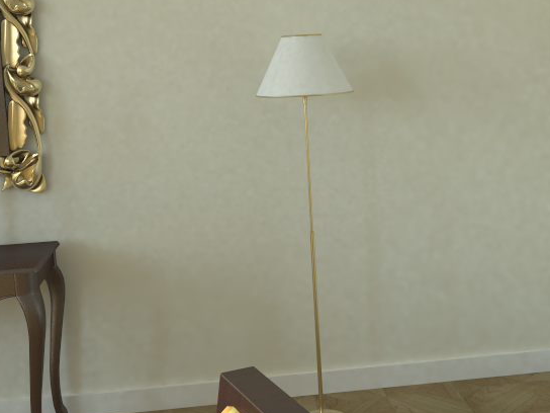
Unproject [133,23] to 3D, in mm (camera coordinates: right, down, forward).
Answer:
(-576, -747, 3668)

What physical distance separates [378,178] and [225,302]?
841 mm

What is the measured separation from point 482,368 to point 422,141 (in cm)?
106

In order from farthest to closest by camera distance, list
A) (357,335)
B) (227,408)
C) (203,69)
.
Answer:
1. (357,335)
2. (203,69)
3. (227,408)

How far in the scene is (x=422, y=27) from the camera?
12.3 feet

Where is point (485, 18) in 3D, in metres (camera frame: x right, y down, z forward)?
(0.90, -0.80, 3.77)

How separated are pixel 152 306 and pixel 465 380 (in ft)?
4.65

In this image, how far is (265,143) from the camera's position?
379 cm

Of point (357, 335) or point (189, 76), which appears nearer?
point (189, 76)

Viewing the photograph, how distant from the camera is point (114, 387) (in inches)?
154

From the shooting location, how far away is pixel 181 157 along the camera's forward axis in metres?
3.77

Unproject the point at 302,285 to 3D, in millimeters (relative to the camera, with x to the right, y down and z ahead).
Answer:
(122, 341, 3903)

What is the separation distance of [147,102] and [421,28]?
1.20m

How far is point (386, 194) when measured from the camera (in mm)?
3865

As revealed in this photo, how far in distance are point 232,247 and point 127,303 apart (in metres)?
0.49

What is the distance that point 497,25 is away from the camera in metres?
3.78

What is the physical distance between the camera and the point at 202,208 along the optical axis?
3.82 m

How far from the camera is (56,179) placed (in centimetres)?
375

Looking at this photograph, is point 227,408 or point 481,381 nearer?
point 227,408

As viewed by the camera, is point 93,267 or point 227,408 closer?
point 227,408

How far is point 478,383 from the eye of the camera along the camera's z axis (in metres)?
3.96

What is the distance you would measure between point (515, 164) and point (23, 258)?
207cm

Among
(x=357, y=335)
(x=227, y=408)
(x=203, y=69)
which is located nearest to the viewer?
(x=227, y=408)
